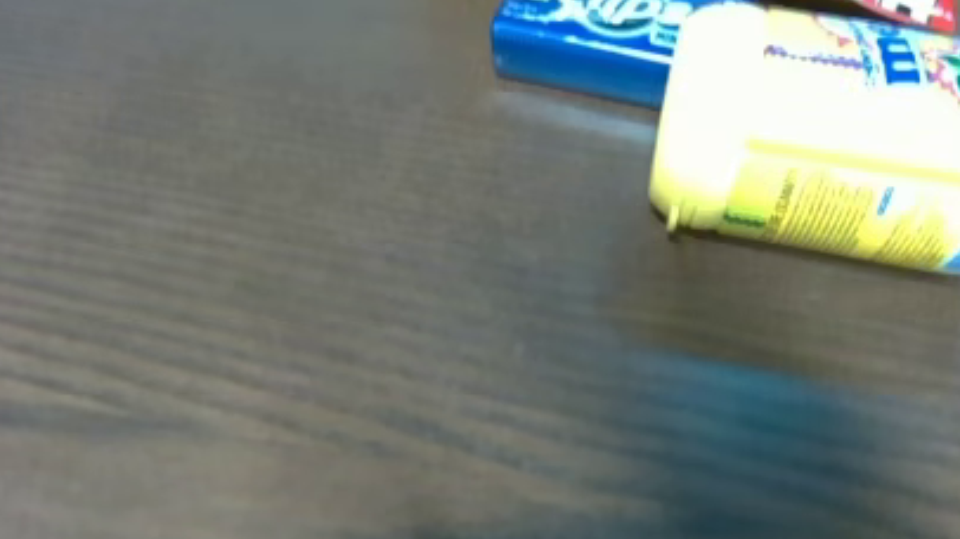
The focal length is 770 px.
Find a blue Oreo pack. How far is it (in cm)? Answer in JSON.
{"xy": [592, 15], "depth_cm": 23.1}
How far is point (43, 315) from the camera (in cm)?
20.8
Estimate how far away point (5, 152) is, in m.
0.234
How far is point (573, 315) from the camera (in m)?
0.208
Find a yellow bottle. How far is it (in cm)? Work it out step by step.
Position in the image: (864, 138)
Edge pixels: (846, 254), (884, 23)
Apparent size = sqrt((884 - 846)^2 + (254 - 23)^2) = 234 px
Real size: about 5.5 cm
Depth = focal length * real size / apparent size = 770 * 5.5 / 234 = 18.1 cm
